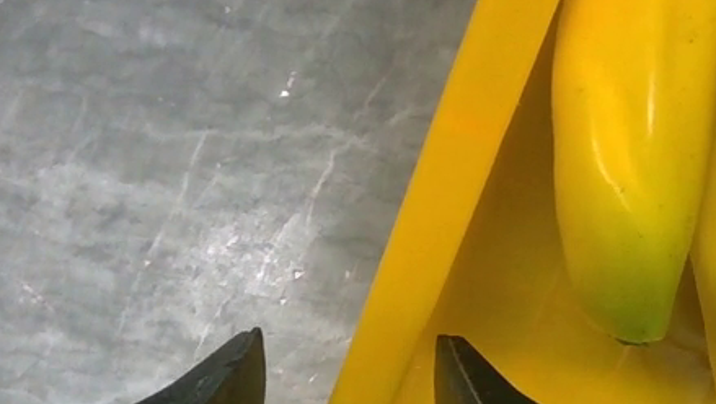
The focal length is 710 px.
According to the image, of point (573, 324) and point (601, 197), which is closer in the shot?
point (601, 197)

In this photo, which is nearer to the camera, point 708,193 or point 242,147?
point 708,193

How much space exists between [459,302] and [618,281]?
0.241 feet

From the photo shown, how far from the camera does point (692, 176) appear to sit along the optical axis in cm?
10.9

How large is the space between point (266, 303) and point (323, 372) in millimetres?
25

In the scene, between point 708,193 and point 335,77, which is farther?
point 335,77

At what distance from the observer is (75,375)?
0.206 meters

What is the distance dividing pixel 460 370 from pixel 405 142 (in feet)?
0.265

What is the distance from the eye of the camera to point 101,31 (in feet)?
0.602

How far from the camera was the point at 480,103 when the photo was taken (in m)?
0.115

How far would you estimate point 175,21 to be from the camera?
0.594 feet

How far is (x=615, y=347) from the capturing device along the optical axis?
0.182 m

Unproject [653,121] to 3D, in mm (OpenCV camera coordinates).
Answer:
(45, -12, 108)

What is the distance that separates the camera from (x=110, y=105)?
0.187 metres

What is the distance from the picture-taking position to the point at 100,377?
0.206 metres

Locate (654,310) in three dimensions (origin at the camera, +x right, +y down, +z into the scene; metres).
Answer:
(0.049, 0.018, 0.114)

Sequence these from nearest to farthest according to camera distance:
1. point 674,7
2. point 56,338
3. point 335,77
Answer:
point 674,7
point 335,77
point 56,338

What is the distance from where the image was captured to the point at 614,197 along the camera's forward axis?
4.31 inches

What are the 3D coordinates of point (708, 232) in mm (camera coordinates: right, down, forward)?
(56, 5, 112)

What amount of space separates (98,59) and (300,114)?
5.4cm

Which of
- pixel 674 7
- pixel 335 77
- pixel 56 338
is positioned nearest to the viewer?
pixel 674 7

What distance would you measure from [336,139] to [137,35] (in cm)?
5.6
